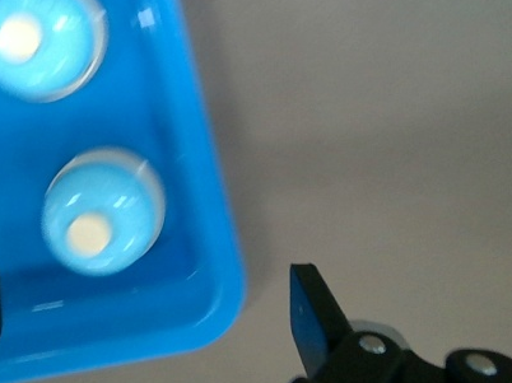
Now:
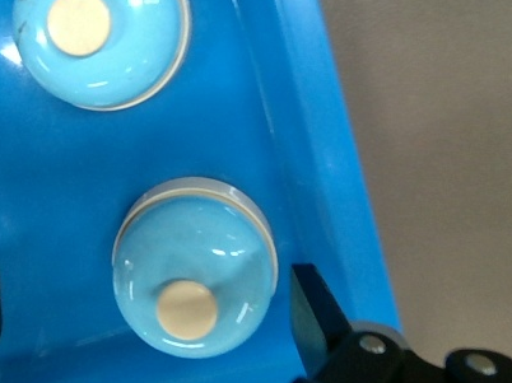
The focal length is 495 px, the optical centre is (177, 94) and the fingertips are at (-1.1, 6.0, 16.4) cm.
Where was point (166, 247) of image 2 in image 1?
[80, 194]
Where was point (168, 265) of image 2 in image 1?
[80, 205]
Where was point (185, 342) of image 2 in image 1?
[88, 257]
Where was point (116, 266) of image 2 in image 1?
[47, 207]
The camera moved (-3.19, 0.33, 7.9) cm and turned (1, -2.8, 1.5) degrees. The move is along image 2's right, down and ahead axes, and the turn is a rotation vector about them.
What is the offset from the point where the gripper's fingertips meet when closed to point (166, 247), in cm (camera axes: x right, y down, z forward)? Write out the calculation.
Match in image 1: (80, 194)
Lens distortion: small
With the camera's turn undone = (80, 194) rotated by (-1, 2.8, -1.5) degrees = (107, 204)
Parallax in x = 107 - 166 = -59 px
Pixels from centre = 107 - 177 = -70 px
Depth = (focal length · move right - pixels from centre · move ahead) / parallax = (495 · (-3.19) - (-70) · 7.9) / (-59) = (-1579.05 - (-553)) / (-59) = -1026.05 / (-59) = 17.4 cm
Right of the camera = (x - centre x) · depth / focal length = (166 - 177) · 17.4 / 495 = -0.4 cm
Down from the camera = (y - centre y) · depth / focal length = (247 - 94) · 17.4 / 495 = 5.4 cm
Offset = (right, down, depth) - fingertips = (-0.4, 5.4, 17.4) - (-1.1, 6.0, 16.4) = (0.7, -0.6, 1.0) cm
Between the fingers? maybe
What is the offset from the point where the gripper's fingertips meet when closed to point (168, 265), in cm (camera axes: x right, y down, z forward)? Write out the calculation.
Match in image 1: (80, 205)
Lens distortion: small
With the camera's turn undone = (80, 205) rotated by (-1, 2.8, -1.5) degrees = (108, 215)
Parallax in x = 108 - 168 = -60 px
Pixels from centre = 108 - 177 = -69 px
Depth = (focal length · move right - pixels from centre · move ahead) / parallax = (495 · (-3.19) - (-69) · 7.9) / (-60) = (-1579.05 - (-545.1)) / (-60) = -1033.95 / (-60) = 17.2 cm
Right of the camera = (x - centre x) · depth / focal length = (168 - 177) · 17.2 / 495 = -0.3 cm
Down from the camera = (y - centre y) · depth / focal length = (265 - 94) · 17.2 / 495 = 5.9 cm
Offset = (right, down, depth) - fingertips = (-0.3, 5.9, 17.2) - (-1.1, 6.0, 16.4) = (0.8, -0.1, 0.8) cm
Between the fingers? maybe
